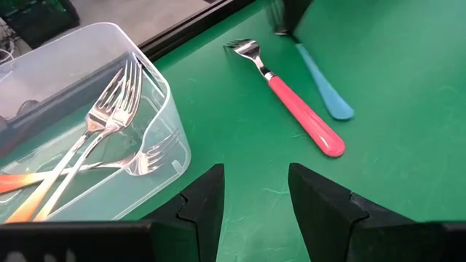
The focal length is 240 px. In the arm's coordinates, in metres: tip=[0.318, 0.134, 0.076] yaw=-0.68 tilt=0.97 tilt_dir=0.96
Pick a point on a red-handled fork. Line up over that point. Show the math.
Red-handled fork: at (298, 116)
Spot straight below the gripper: (260, 222)
Gap right in the picture: about 0.040 m
Gap up in the picture: about 0.088 m
Picture right, in the arm's axes = (cos(yaw), sin(yaw)) = (cos(-0.68), sin(-0.68)) = (0.778, -0.629)
Picture up, in the arm's axes = (-sin(yaw), cos(yaw)) = (0.629, 0.778)
Move = gap right * picture right + gap up * picture up = 0.040 * (0.778, -0.629) + 0.088 * (0.629, 0.778) = (0.086, 0.043) m
Target = tip + move = (0.318, 0.134) + (0.086, 0.043) = (0.404, 0.177) m
Distance to move = sqrt(0.086^2 + 0.043^2) = 0.096 m
Lined up before the move (within 0.02 m)? 0.096 >= 0.02, so no
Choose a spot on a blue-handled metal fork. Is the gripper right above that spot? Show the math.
Blue-handled metal fork: at (320, 86)
Spot straight below the gripper: (260, 222)
Gap right in the picture: about 0.068 m
Gap up in the picture: about 0.131 m
Picture right, in the arm's axes = (cos(yaw), sin(yaw)) = (cos(-0.68), sin(-0.68)) = (0.778, -0.629)
Picture up, in the arm's axes = (-sin(yaw), cos(yaw)) = (0.629, 0.778)
Move = gap right * picture right + gap up * picture up = 0.068 * (0.778, -0.629) + 0.131 * (0.629, 0.778) = (0.135, 0.059) m
Target = tip + move = (0.318, 0.134) + (0.135, 0.059) = (0.453, 0.193) m
Distance to move = sqrt(0.135^2 + 0.059^2) = 0.147 m
Lined up (within 0.02 m)? 0.147 >= 0.02, so no
